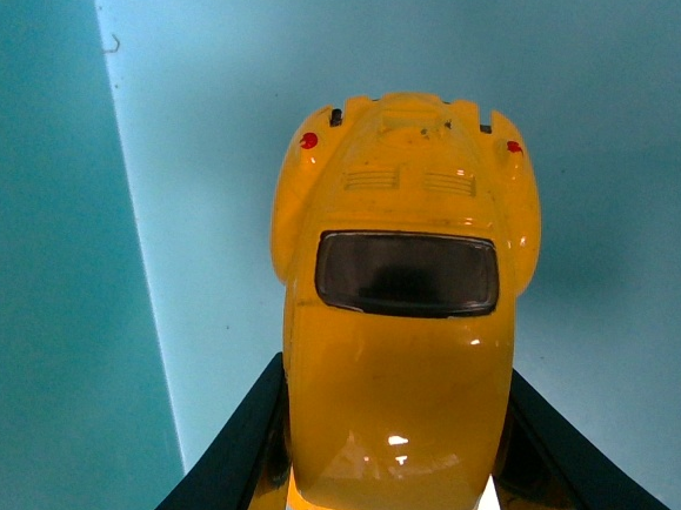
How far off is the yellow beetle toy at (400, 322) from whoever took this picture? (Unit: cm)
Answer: 6.8 cm
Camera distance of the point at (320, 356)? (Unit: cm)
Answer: 6.9 cm
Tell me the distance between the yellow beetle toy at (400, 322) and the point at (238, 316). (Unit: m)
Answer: 0.086 m
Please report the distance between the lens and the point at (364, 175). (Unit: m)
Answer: 0.071 m
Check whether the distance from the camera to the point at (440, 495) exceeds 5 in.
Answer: no
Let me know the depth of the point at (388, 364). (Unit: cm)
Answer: 6.9 cm
